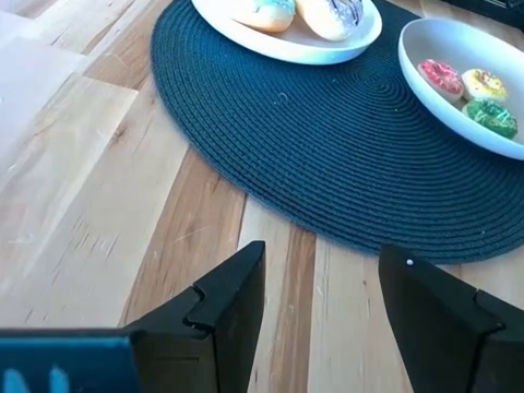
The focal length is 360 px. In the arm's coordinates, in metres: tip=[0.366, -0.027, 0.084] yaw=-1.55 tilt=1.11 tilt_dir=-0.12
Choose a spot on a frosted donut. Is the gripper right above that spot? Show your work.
Frosted donut: at (333, 20)
Where the gripper would land: (274, 352)
Gap right in the picture ≈ 0.029 m
Gap up in the picture ≈ 0.280 m
Picture right, in the arm's axes = (cos(yaw), sin(yaw)) = (cos(-1.55), sin(-1.55)) = (0.021, -1.000)
Picture up, in the arm's axes = (-sin(yaw), cos(yaw)) = (1.000, 0.021)
Move = gap right × picture right + gap up × picture up = 0.029 × (0.021, -1.000) + 0.280 × (1.000, 0.021) = (0.281, -0.023) m
Goal = tip + move = (0.366, -0.027) + (0.281, -0.023) = (0.647, -0.050) m
Distance to move = √(0.281² + (-0.023)²) = 0.282 m
Lined up (within 0.02 m)? 0.282 ≥ 0.02, so no
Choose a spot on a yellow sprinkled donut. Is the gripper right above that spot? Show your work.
Yellow sprinkled donut: at (484, 85)
Where the gripper would land: (274, 352)
Gap right in the picture ≈ 0.184 m
Gap up in the picture ≈ 0.252 m
Picture right, in the arm's axes = (cos(yaw), sin(yaw)) = (cos(-1.55), sin(-1.55)) = (0.021, -1.000)
Picture up, in the arm's axes = (-sin(yaw), cos(yaw)) = (1.000, 0.021)
Move = gap right × picture right + gap up × picture up = 0.184 × (0.021, -1.000) + 0.252 × (1.000, 0.021) = (0.256, -0.179) m
Goal = tip + move = (0.366, -0.027) + (0.256, -0.179) = (0.622, -0.206) m
Distance to move = √(0.256² + (-0.179)²) = 0.312 m
Lined up (within 0.02 m)? 0.312 ≥ 0.02, so no
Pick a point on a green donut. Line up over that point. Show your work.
Green donut: at (486, 112)
Where the gripper would land: (274, 352)
Gap right in the picture ≈ 0.174 m
Gap up in the picture ≈ 0.211 m
Picture right, in the arm's axes = (cos(yaw), sin(yaw)) = (cos(-1.55), sin(-1.55)) = (0.021, -1.000)
Picture up, in the arm's axes = (-sin(yaw), cos(yaw)) = (1.000, 0.021)
Move = gap right × picture right + gap up × picture up = 0.174 × (0.021, -1.000) + 0.211 × (1.000, 0.021) = (0.215, -0.170) m
Goal = tip + move = (0.366, -0.027) + (0.215, -0.170) = (0.581, -0.197) m
Distance to move = √(0.215² + (-0.170)²) = 0.274 m
Lined up before the move (within 0.02 m)? 0.274 ≥ 0.02, so no
